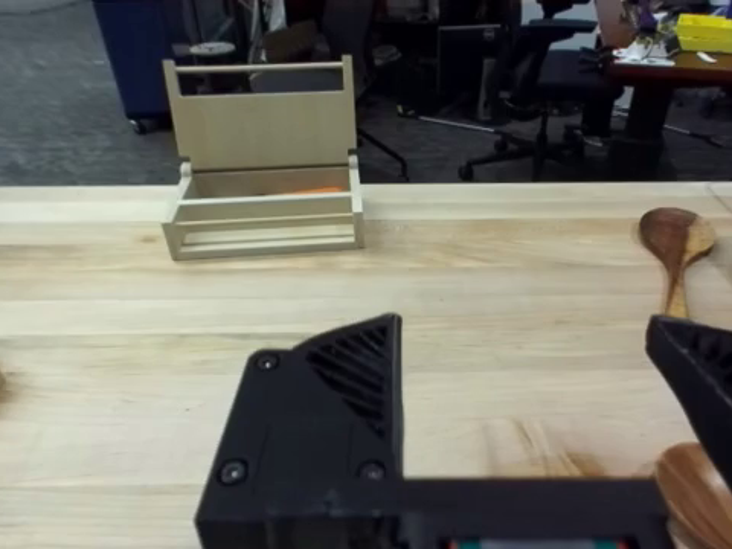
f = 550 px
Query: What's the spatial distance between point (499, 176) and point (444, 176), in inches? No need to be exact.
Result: roughly 11 in
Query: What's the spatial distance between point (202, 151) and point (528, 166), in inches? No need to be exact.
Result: roughly 98 in
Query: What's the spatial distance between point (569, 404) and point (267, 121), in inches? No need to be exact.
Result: roughly 16 in
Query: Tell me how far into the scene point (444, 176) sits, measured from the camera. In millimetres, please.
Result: roughly 2809 mm
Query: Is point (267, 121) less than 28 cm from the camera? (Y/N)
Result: N
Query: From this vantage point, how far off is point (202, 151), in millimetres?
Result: roughly 605 mm
